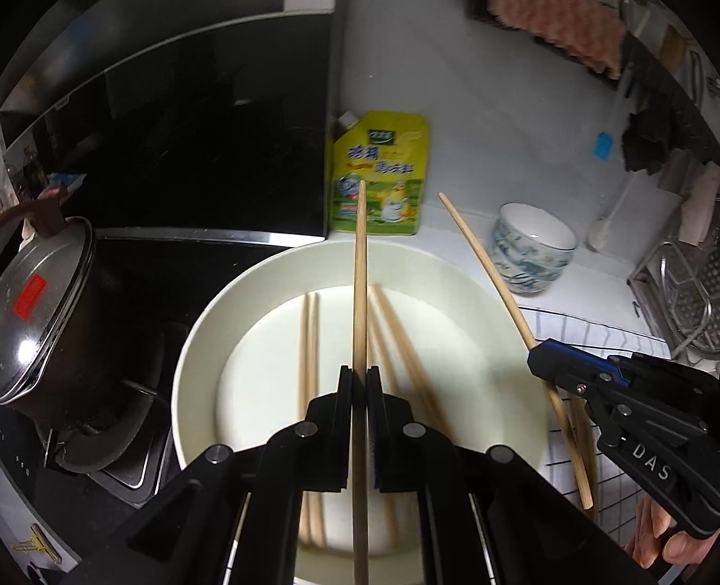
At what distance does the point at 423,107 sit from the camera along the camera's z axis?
299 millimetres

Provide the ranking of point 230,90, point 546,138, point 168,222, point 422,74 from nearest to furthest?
point 230,90 → point 422,74 → point 546,138 → point 168,222

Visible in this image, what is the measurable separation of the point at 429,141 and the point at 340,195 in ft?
0.466

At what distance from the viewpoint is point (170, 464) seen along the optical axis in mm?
181

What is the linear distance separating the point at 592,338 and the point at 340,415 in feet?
1.319

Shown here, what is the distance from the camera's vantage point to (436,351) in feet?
0.868

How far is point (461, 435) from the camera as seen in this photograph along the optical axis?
8.35 inches

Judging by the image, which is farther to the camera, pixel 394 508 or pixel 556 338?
pixel 556 338

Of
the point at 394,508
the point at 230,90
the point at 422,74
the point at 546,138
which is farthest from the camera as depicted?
the point at 546,138

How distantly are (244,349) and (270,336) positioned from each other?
1.13 inches

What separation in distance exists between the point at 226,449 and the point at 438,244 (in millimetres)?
393

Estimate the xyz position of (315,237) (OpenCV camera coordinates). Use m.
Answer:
(-0.059, -0.075, 0.375)

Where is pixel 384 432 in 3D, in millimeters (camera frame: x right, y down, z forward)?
(7, 42, 77)

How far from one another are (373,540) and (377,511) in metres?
0.026

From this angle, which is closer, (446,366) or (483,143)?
(446,366)

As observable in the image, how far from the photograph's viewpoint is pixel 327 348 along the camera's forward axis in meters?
0.255

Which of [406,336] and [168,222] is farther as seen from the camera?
[168,222]

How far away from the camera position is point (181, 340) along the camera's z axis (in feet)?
0.831

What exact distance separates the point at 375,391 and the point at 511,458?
5.4 cm

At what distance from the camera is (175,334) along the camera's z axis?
25.8cm

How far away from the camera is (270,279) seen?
254mm

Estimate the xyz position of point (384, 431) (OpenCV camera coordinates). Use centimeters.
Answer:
(0.7, 4.1, 7.8)

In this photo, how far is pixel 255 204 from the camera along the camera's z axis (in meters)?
0.339
